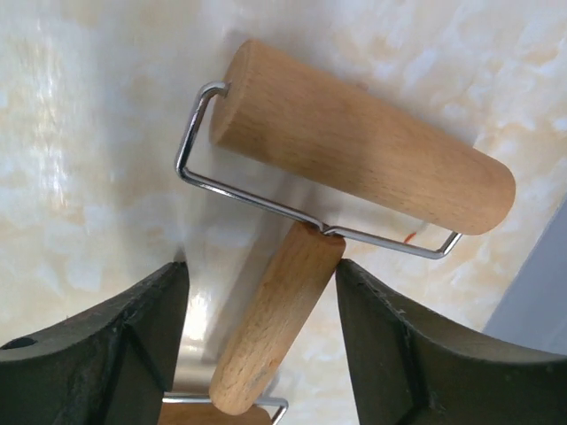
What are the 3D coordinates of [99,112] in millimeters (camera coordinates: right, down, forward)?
(-56, -31, 114)

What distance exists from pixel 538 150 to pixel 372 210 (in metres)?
0.077

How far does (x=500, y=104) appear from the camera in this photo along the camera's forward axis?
0.151 m

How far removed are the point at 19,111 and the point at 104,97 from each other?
2.5 cm

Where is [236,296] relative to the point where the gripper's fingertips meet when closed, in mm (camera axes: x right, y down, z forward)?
(-10, 14, 15)

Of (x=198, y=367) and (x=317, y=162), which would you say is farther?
(x=198, y=367)

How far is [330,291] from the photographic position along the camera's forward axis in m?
0.176

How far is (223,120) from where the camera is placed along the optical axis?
10.3 cm

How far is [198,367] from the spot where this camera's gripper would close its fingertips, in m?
0.067

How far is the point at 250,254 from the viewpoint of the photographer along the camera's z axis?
0.155 m

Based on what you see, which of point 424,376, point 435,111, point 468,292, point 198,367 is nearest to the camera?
point 424,376

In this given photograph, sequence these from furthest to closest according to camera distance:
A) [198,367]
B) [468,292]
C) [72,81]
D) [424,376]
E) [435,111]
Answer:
[468,292], [198,367], [435,111], [72,81], [424,376]

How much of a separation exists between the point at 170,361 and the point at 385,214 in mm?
101

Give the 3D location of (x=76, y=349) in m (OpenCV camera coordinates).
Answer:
(-0.037, 0.024, 0.066)

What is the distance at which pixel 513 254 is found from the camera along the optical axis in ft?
0.645

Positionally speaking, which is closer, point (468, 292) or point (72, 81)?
point (72, 81)

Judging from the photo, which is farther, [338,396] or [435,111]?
[338,396]

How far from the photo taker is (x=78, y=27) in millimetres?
103

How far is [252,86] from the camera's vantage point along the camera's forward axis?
3.79 inches

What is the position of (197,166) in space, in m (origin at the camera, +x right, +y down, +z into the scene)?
(-0.030, -0.016, 0.131)

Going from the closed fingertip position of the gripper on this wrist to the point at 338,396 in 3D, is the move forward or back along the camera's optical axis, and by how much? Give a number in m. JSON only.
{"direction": "forward", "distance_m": 0.069}

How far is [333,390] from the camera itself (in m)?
0.214

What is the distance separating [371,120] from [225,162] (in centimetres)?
5.1

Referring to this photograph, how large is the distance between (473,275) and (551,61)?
102 millimetres

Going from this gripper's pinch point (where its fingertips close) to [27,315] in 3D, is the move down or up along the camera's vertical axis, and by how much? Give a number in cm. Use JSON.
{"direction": "down", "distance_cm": 1.8}

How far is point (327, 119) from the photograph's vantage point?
10.4cm

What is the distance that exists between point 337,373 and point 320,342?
1.15 inches
